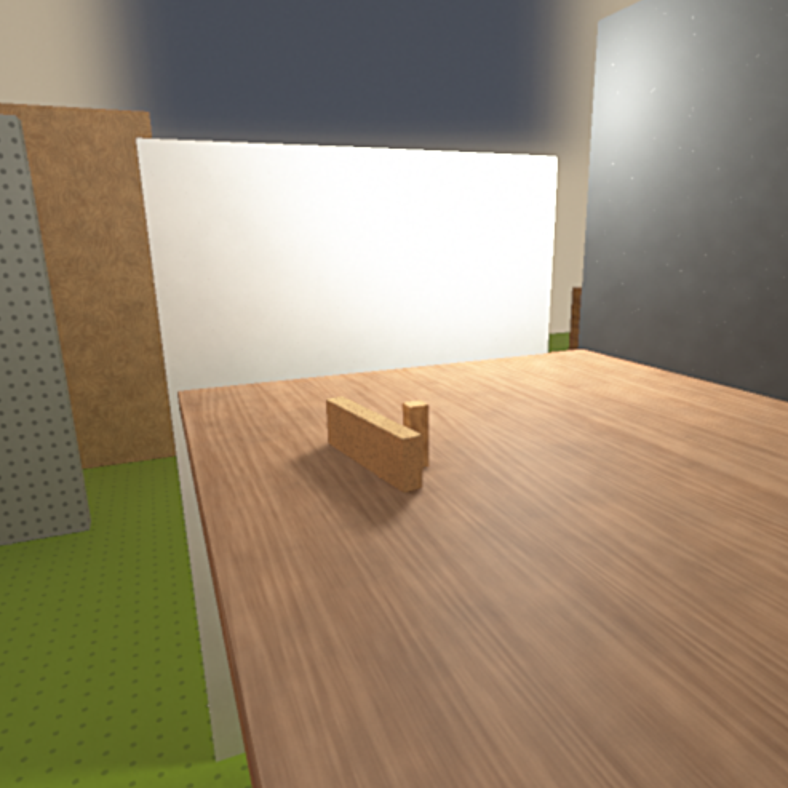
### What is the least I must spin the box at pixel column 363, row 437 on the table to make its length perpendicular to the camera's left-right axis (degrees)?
30 deg

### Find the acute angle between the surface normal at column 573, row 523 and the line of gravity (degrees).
0 deg

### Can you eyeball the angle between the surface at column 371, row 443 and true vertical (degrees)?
0 deg

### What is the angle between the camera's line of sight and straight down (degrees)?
75 deg

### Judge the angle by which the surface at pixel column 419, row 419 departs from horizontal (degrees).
90 deg

